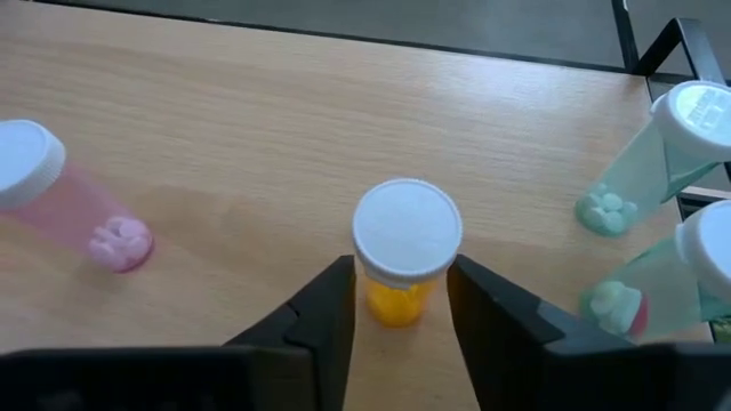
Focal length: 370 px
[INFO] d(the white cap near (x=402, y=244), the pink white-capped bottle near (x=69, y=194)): 102 mm
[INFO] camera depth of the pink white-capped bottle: 110 mm
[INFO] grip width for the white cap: 25 mm
